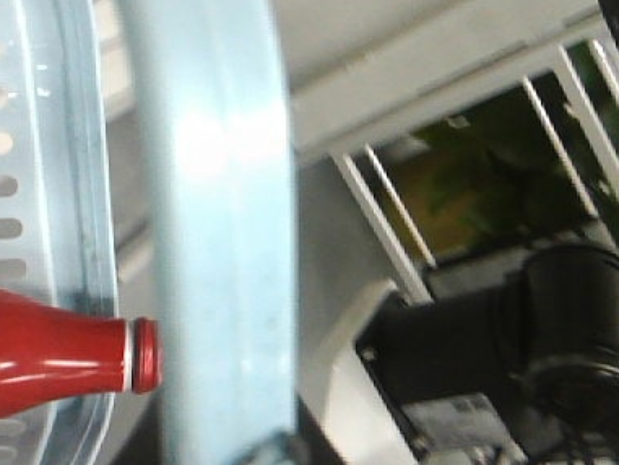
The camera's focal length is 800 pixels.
Q: i need the depth for the spot at pixel (x=595, y=464)
Options: 35 centimeters | 50 centimeters | 71 centimeters
A: 50 centimeters
Q: Distance of the spot at pixel (x=247, y=156) from the lens?
Options: 14 centimeters | 7 centimeters | 26 centimeters
A: 7 centimeters
Q: camera to the spot at pixel (x=535, y=301) longer than camera to the spot at pixel (x=104, y=239)?
Options: Yes | No
A: Yes
Q: Which one's further back, the spot at pixel (x=176, y=412) or the spot at pixel (x=584, y=446)?
Options: the spot at pixel (x=176, y=412) | the spot at pixel (x=584, y=446)
A: the spot at pixel (x=584, y=446)
Q: Distance of the spot at pixel (x=351, y=366) from the lens?
Options: 52 centimeters | 98 centimeters
A: 52 centimeters
Q: Tell me the distance between the spot at pixel (x=535, y=301) and the spot at pixel (x=584, y=446).
Options: 9 centimeters | 18 centimeters | 4 centimeters
A: 9 centimeters
